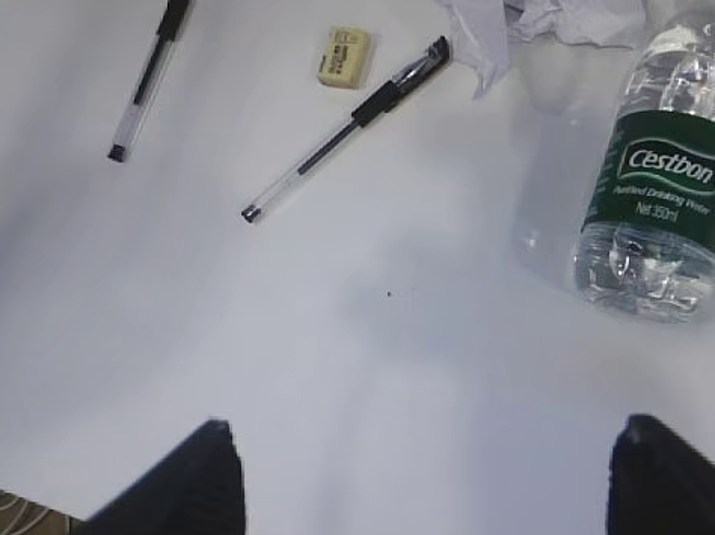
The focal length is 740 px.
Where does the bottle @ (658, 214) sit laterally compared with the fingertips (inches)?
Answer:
4.1 right
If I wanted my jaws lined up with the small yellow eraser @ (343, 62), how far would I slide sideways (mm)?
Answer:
37 left
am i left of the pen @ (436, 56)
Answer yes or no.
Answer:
yes
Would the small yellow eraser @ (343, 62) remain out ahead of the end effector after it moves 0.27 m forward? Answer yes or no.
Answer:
yes
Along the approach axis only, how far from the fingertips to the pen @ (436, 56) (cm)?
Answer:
32.7
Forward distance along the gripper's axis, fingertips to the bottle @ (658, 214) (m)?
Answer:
0.192
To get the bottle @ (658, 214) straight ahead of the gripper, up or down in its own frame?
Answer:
down
